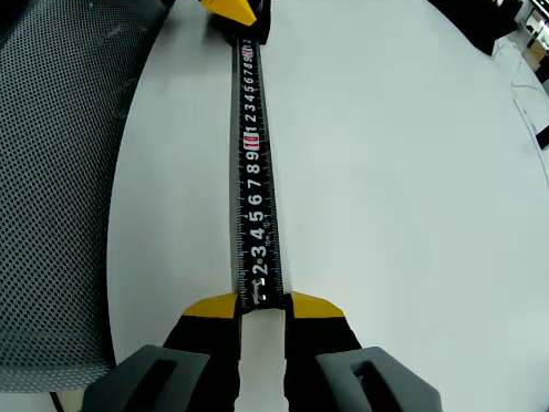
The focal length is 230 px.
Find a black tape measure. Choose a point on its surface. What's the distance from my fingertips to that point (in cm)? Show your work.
Where the fingertips would meet: at (270, 282), depth ≈ 12.5 cm
Black tape measure: at (259, 280), depth ≈ 10.9 cm
Ahead = object depth - fingertip depth = 10.9 - 12.5 = -1.6 cm
Right of the fingertips ≈ -0.6 cm
Down from the fingertips ≈ -0.9 cm
Total distance = √(ahead² + right² + down²) = √((-1.6)² + (-0.6)² + (-0.9)²) = 1.9 cm
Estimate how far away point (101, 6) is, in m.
0.16
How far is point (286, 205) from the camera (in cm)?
14.3
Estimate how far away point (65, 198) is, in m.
0.13
